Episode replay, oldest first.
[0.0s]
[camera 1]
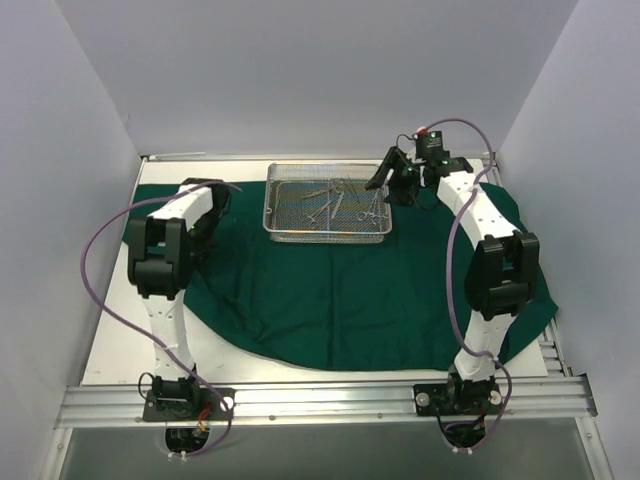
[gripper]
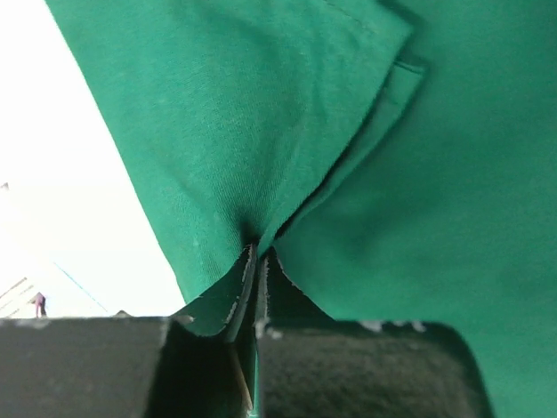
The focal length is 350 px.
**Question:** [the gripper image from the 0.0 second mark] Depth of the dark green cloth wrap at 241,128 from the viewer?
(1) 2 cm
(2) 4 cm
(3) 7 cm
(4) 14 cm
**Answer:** 4

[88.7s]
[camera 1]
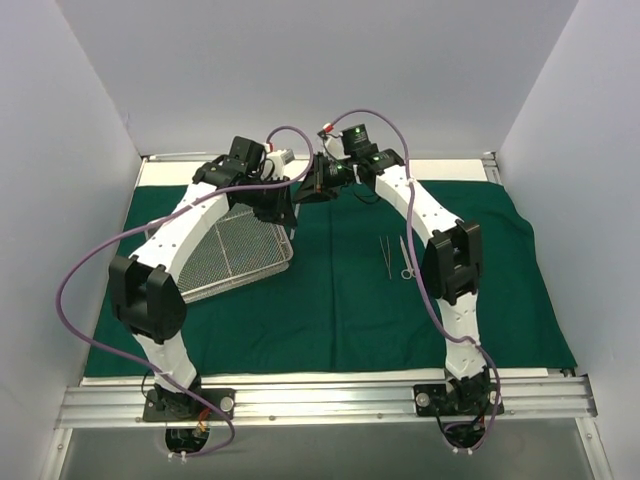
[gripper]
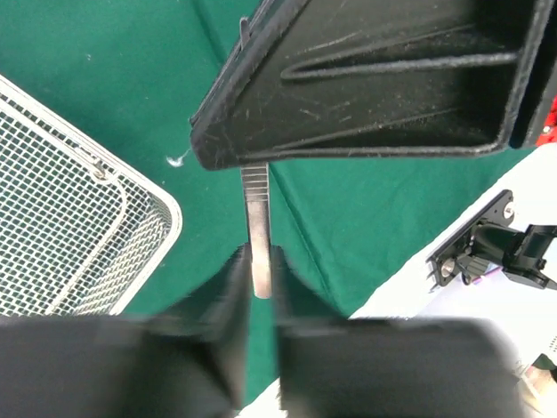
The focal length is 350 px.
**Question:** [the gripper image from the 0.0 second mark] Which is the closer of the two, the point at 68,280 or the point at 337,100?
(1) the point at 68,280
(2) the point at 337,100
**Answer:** 2

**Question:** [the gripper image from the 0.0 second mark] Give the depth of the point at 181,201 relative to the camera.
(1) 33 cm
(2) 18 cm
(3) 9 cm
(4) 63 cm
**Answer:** 2

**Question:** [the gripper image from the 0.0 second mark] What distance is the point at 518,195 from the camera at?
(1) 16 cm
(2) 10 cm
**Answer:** 2

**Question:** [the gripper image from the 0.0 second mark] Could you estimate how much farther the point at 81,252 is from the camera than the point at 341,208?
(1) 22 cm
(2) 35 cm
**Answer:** 1

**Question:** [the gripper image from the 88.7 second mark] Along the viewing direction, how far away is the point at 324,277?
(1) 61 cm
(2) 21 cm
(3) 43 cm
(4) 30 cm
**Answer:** 3

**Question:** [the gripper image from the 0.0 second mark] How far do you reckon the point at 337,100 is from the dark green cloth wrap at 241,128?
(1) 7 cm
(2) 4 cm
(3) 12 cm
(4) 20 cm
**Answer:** 2

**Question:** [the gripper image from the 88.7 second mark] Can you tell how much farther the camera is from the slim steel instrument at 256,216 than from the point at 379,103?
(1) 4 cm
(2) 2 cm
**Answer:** 1

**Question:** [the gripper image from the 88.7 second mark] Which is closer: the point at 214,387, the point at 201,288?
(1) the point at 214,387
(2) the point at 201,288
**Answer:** 1

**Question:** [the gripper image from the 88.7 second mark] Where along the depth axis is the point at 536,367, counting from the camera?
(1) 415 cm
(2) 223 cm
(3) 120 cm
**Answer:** 3

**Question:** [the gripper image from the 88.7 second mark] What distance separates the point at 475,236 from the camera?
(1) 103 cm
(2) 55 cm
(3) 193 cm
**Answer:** 2

